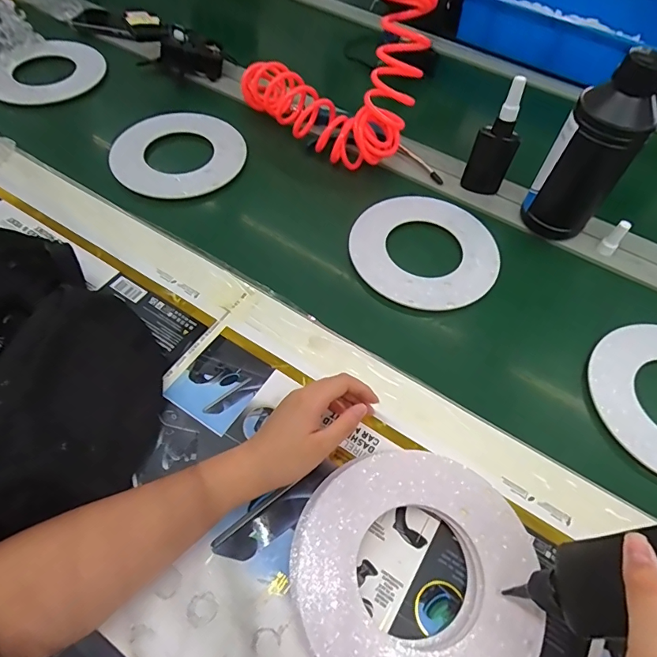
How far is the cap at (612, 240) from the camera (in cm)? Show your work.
Edges: (628, 221), (600, 254)
True size ≈ 5.7 cm
Apparent size = √((628 - 600)² + (254 - 221)²) = 43 px
Focal length ≈ 450 px
Depth = focal length · true size / apparent size = 450 · 5.7 / 43 = 59.7 cm
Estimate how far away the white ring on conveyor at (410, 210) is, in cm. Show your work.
Edges: (348, 251), (499, 251)
True size ≈ 20.0 cm
Apparent size = 499 - 348 = 151 px
Depth = focal length · true size / apparent size = 450 · 20.0 / 151 = 59.6 cm
